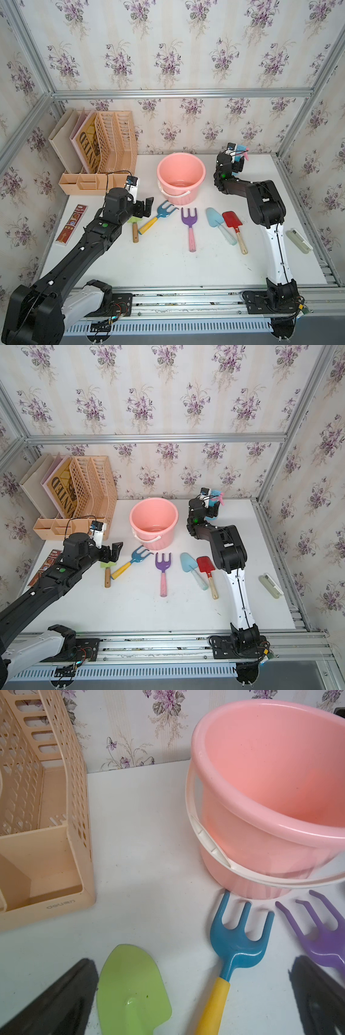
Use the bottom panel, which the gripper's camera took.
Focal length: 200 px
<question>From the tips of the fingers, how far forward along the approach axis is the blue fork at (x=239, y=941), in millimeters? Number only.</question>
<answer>117</answer>
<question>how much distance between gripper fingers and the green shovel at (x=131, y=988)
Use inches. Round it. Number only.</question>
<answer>7</answer>
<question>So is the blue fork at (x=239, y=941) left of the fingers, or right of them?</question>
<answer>right</answer>
